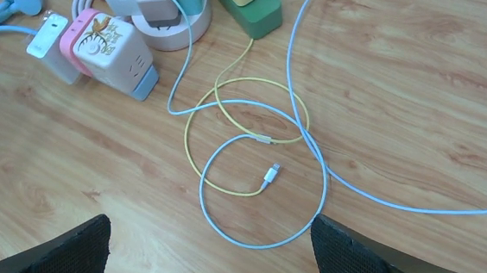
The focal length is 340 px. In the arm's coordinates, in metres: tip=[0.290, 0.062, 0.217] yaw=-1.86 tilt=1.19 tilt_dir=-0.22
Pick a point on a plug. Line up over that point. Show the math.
Plug: pixel (161, 12)
Going straight down, the gripper lands at: (248, 262)
Offset right in the image ~ -0.087 m
Offset up in the image ~ 0.277 m
Image right, in the arm's axes = (cos(yaw), sin(yaw)) = (cos(-1.86), sin(-1.86)) = (-0.285, -0.958)
Image up, in the arm's axes = (-sin(yaw), cos(yaw)) = (0.958, -0.285)
Move = offset right * image right + offset up * image up = -0.087 * (-0.285, -0.958) + 0.277 * (0.958, -0.285) = (0.290, 0.004) m
Goal = tip + move = (0.290, 0.062) + (0.290, 0.004) = (0.580, 0.066) m
Distance to move = sqrt(0.290**2 + 0.004**2) = 0.290 m
Lined up before the move (within 0.02 m)? 0.290 >= 0.02, so no
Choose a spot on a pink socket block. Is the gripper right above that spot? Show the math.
Pink socket block: pixel (72, 34)
Going straight down, the gripper lands at: (248, 262)
Offset right in the image ~ -0.175 m
Offset up in the image ~ 0.235 m
Image right, in the arm's axes = (cos(yaw), sin(yaw)) = (cos(-1.86), sin(-1.86)) = (-0.285, -0.958)
Image up, in the arm's axes = (-sin(yaw), cos(yaw)) = (0.958, -0.285)
Move = offset right * image right + offset up * image up = -0.175 * (-0.285, -0.958) + 0.235 * (0.958, -0.285) = (0.275, 0.101) m
Goal = tip + move = (0.290, 0.062) + (0.275, 0.101) = (0.565, 0.163) m
Distance to move = sqrt(0.275**2 + 0.101**2) = 0.293 m
Lined up (within 0.02 m)? 0.293 >= 0.02, so no
